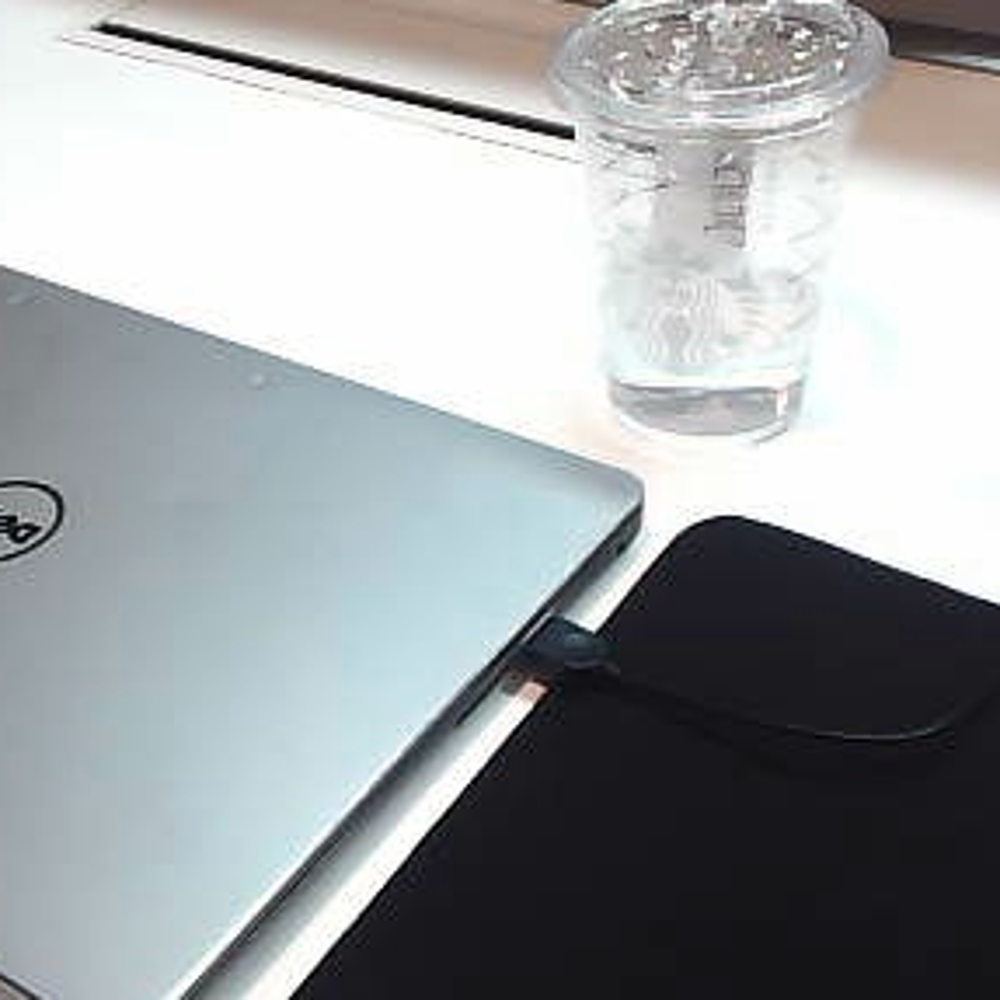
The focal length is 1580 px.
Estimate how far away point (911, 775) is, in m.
0.390
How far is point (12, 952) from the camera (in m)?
0.357
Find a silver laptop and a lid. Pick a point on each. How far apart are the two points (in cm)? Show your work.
Silver laptop: at (29, 601), depth ≈ 44.9 cm
Lid: at (740, 43), depth ≈ 45.3 cm
Difference in the image plane ≈ 25.7 cm
Depth difference = 45.3 − 44.9 = 0.4 cm
Straight-line distance = √(difference in the image plane² + depth difference²) = √(25.7² + 0.4²) = 25.7 cm
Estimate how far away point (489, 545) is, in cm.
45.2
